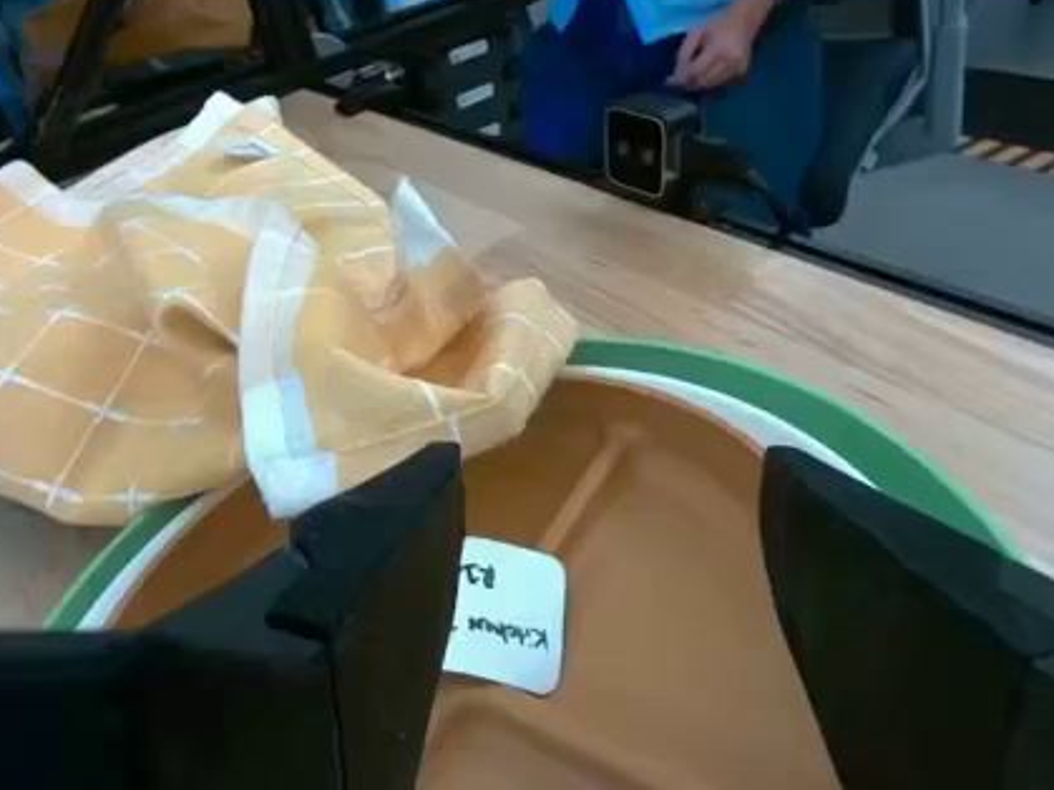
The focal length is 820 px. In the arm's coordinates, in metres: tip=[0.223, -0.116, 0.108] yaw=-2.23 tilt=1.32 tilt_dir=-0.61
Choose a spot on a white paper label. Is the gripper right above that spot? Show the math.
White paper label: pixel (506, 635)
Spot straight below the gripper: below the picture
Offset right in the picture ≈ -0.032 m
Offset up in the picture ≈ 0.053 m
Picture right, in the arm's axes = (cos(yaw), sin(yaw)) = (cos(-2.23), sin(-2.23)) = (-0.612, -0.790)
Picture up, in the arm's axes = (-sin(yaw), cos(yaw)) = (0.790, -0.612)
Move = offset right × picture right + offset up × picture up = -0.032 × (-0.612, -0.790) + 0.053 × (0.790, -0.612) = (0.061, -0.007) m
New position = tip + move = (0.223, -0.116) + (0.061, -0.007) = (0.284, -0.123) m
Length of the move = √(0.061² + (-0.007)²) = 0.061 m
Lined up (within 0.02 m)? 0.061 ≥ 0.02, so no
